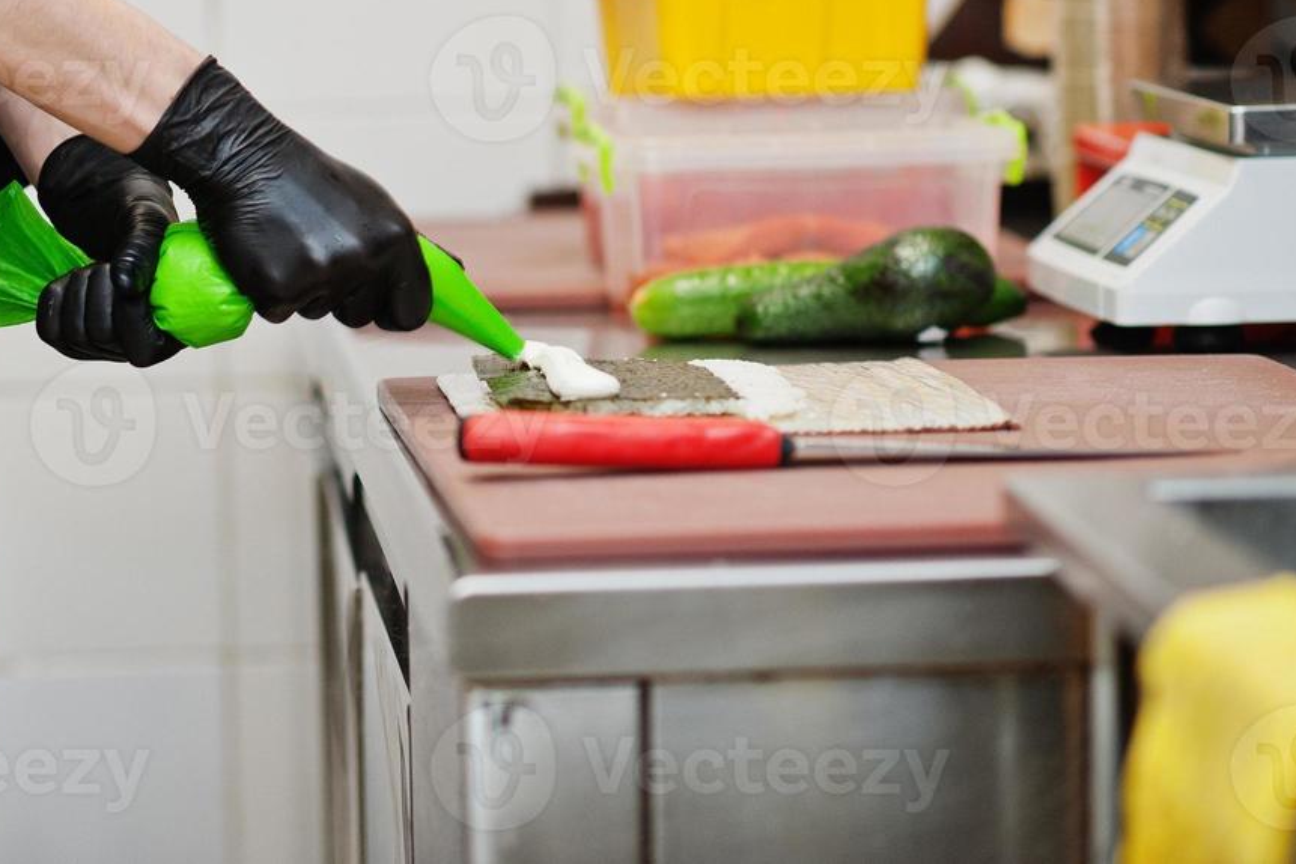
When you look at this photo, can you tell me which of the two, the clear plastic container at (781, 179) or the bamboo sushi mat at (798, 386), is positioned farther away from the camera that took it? The clear plastic container
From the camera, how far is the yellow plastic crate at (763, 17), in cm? 187.0 cm
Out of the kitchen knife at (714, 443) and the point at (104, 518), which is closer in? The kitchen knife at (714, 443)
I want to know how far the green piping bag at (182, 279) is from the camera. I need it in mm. 1538 mm
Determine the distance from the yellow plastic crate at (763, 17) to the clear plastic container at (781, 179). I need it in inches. 3.7 in
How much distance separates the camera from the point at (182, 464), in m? 2.353 m
